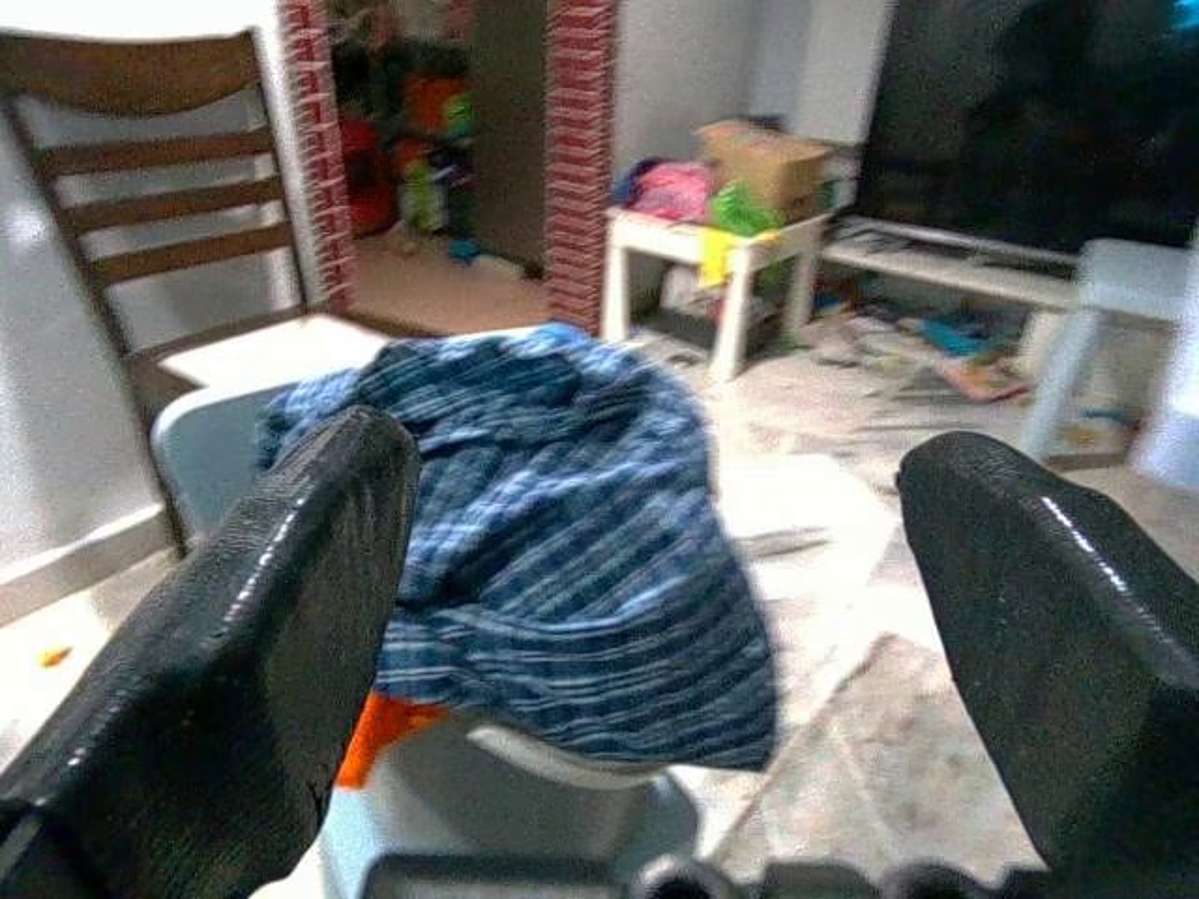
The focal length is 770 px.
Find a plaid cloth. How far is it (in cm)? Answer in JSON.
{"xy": [576, 604], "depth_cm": 35.9}
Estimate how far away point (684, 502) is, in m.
0.379
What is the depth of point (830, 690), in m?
1.163
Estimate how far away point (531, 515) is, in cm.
36.7
